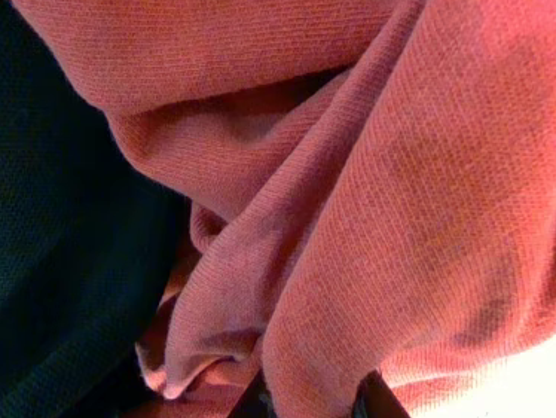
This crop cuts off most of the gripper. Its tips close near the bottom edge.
### to point at the dark cloth at x=9, y=229 how must the gripper move in left right and up down
[A] 3 inches right / 1 inch up
[B] 3 inches left / 1 inch up
[C] 3 inches right / 1 inch down
[D] 3 inches left / 1 inch down
B

### how far ahead along the gripper direction is the dark cloth at x=9, y=229
Report lengths in inches. Roughly is fine.
1 inch

